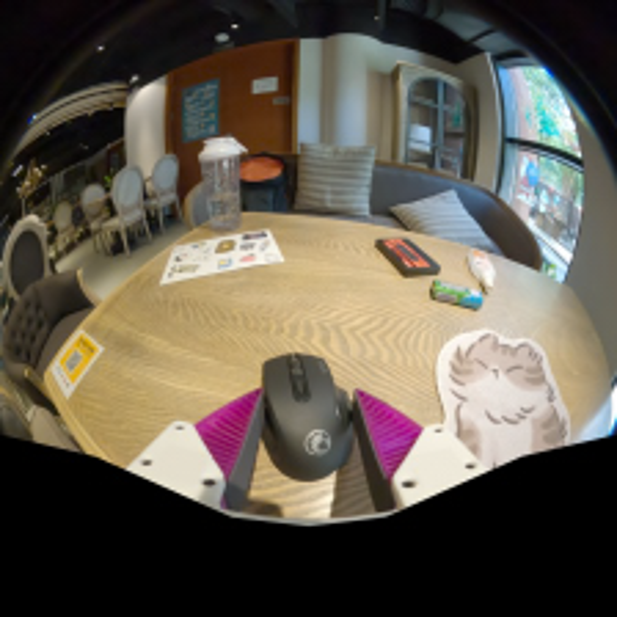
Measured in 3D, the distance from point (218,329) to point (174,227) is 325.6 centimetres.
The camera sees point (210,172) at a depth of 41.4 centimetres.
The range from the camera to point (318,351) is 25.4 centimetres.
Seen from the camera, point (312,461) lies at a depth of 11.6 centimetres.
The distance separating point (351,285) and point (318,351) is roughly 13.6 centimetres.
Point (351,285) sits 35.1 centimetres from the camera.
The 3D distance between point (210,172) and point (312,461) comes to 51.7 centimetres.
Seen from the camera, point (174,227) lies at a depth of 279.8 centimetres.
